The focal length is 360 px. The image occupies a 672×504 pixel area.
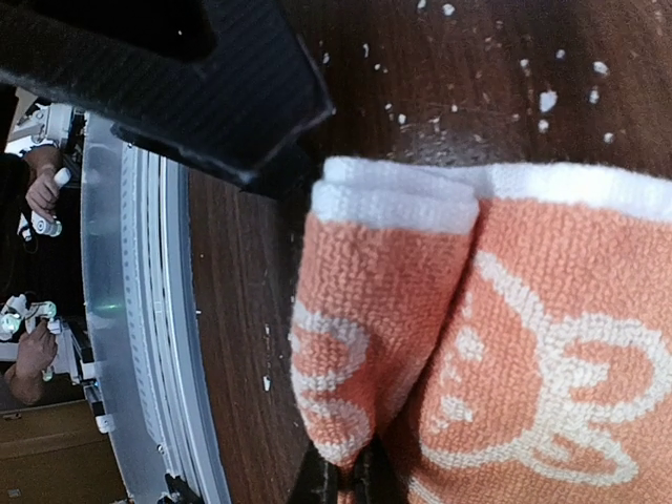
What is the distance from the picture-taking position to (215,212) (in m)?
0.170

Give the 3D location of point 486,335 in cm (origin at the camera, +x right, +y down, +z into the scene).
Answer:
(3.0, 1.8, 6.7)

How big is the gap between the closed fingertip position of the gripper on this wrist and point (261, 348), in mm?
66

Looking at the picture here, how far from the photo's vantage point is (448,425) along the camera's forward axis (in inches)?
2.82

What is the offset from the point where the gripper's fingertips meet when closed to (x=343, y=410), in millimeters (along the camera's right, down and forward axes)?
(-1, -22, -24)

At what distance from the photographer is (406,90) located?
9.4cm

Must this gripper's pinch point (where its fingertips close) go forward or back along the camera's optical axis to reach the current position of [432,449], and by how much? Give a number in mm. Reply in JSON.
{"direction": "back", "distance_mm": 17}

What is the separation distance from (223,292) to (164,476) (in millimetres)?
273

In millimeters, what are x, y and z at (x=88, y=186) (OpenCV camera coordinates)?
(-448, -112, 517)

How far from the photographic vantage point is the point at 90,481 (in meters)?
1.647

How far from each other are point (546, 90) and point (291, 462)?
164 mm

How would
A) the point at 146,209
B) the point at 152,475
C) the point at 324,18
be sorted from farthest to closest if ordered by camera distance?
the point at 152,475 → the point at 146,209 → the point at 324,18

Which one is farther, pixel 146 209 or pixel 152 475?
pixel 152 475

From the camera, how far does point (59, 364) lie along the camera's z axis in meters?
0.689

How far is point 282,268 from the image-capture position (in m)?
0.134

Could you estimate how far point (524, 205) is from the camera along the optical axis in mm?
64

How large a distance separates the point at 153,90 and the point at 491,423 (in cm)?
8.5

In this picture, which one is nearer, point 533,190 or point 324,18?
point 533,190

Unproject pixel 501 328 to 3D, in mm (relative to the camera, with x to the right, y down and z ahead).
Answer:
(32, 16, 65)

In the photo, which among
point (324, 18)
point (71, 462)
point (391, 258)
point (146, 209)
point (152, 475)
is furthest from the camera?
point (71, 462)

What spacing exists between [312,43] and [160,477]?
419mm

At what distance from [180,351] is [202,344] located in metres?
0.040

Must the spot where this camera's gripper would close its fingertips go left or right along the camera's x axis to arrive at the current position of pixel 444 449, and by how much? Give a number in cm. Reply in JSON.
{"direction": "right", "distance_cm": 2.3}

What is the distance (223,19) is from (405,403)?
86 millimetres

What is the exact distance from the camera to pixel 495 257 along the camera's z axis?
6.7cm

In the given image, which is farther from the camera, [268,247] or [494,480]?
[268,247]

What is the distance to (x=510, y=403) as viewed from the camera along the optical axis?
0.205 feet
